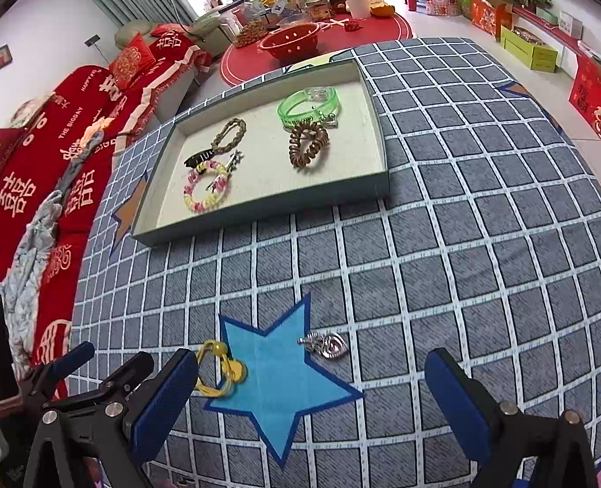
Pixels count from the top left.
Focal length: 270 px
Prompt: Need to know the nearer one: the silver heart pendant at (328,345) or the grey-green tray at (268,172). Answer in JSON.
Response: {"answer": "silver heart pendant"}

Prompt: Nearer to camera: the point at (412,437), or the point at (242,256)? Answer in JSON.
Response: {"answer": "point at (412,437)"}

Prompt: Estimate the depth separation of the point at (135,77) relative to the point at (343,118). In millimeters, please. Answer in JSON.
Response: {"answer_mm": 1187}

Prompt: Going by depth from the camera, is the point at (511,203) the nearer one relative to the point at (390,126)? Answer in JSON.
Response: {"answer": true}

Prompt: Need depth of the point at (411,358) from the camera. In millimeters, please. Answer in JSON.
Response: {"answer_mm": 159}

Prompt: How far is it from the point at (343,118) over to the silver heart pendant at (328,345) (millimeters)? Answer in JSON.
Response: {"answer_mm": 235}

Prompt: If you measured straight from the grey-green tray at (268,172) to the point at (390,126) with a ruler, what would you get (millimeters)? Answer in JSON.
Response: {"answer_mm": 137}

Prompt: how far away is the point at (411,358) from the point at (511,203)
In millimeters, please. Answer in JSON.
Response: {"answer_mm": 156}

